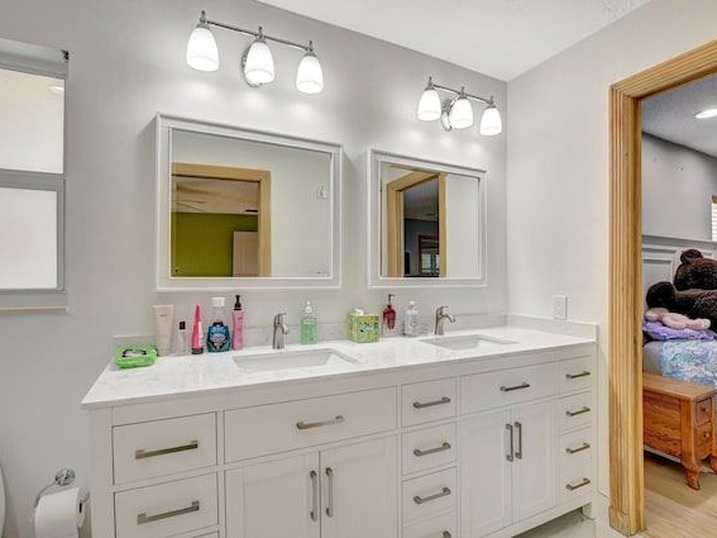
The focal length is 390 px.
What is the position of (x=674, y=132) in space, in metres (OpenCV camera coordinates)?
(2.67, -1.15, 3.26)

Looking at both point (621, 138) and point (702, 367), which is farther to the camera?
point (702, 367)

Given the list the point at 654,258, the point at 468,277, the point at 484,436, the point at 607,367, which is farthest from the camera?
the point at 654,258

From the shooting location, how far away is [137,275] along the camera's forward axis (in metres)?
1.53

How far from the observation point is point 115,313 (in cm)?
149

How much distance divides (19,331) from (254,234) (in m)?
0.89

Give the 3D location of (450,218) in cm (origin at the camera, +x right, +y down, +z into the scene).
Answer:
(53, -29, 222)

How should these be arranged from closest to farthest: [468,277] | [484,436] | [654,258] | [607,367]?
1. [484,436]
2. [607,367]
3. [468,277]
4. [654,258]

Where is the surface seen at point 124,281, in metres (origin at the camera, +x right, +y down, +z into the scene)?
(-0.91, 0.05, 1.51)

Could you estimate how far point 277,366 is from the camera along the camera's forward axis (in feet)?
5.29

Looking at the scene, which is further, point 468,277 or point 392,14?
point 468,277

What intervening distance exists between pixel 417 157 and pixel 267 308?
1119 mm

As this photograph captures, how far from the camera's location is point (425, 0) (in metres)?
1.72

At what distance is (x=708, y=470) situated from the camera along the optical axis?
2375 mm

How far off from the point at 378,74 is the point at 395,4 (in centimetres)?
33

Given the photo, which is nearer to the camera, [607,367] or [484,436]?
[484,436]

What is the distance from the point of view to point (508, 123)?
2430 mm

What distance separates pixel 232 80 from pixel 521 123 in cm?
167

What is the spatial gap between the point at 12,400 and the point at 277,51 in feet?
5.71

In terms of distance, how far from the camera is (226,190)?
65.5 inches

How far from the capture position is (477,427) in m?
1.55

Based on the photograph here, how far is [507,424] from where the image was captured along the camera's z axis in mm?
1622

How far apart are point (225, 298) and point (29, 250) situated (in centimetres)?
71
